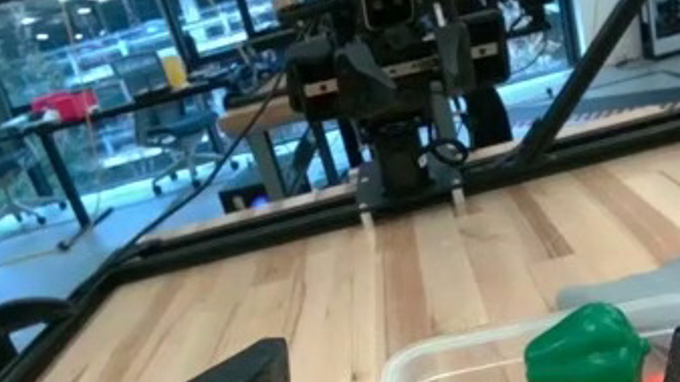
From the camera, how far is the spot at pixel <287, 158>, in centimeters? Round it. 258 centimeters
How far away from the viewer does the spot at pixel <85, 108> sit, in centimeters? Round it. 461 centimeters
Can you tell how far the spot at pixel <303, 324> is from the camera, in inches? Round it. 22 inches
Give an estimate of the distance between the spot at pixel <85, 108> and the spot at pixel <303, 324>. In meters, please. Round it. 4.42 meters
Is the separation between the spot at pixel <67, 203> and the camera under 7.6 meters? Yes
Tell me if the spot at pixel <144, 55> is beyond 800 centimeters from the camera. No
